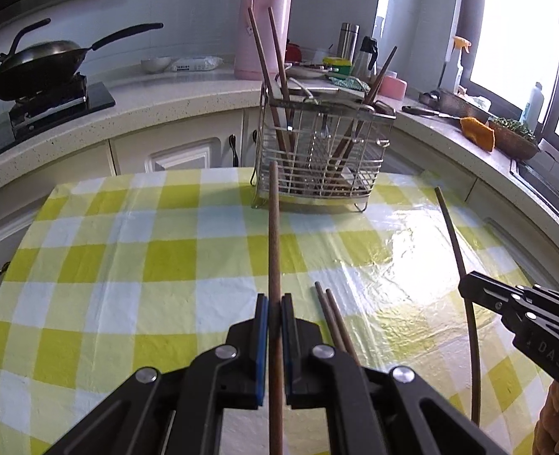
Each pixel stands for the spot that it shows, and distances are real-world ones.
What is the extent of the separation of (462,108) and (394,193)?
1.876 feet

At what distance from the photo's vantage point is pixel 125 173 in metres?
0.43

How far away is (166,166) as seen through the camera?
0.49 metres

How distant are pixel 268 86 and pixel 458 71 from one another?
1.03 metres

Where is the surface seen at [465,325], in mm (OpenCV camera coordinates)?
(217, 110, 227)

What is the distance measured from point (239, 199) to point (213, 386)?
0.980ft

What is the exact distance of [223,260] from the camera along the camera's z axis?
0.865 ft

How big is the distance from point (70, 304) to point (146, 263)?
0.322 feet

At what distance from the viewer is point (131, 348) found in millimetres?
175

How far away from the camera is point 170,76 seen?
2.014ft

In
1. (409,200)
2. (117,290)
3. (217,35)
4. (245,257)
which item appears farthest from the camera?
(217,35)

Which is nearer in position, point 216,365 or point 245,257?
point 216,365

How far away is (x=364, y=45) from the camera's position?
651 mm

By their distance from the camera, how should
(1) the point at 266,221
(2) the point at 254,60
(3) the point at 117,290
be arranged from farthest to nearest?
(2) the point at 254,60, (1) the point at 266,221, (3) the point at 117,290

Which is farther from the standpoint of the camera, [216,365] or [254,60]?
[254,60]

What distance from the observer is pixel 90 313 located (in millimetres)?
189

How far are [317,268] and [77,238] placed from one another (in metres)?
0.30

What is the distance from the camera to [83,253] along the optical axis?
239 mm

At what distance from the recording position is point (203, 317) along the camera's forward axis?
0.21 m

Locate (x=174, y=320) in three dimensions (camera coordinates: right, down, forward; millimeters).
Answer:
(-92, 81, 203)

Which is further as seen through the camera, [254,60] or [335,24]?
[335,24]

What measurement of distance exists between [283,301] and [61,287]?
255mm

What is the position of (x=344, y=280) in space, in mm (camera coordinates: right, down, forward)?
(69, 55, 262)
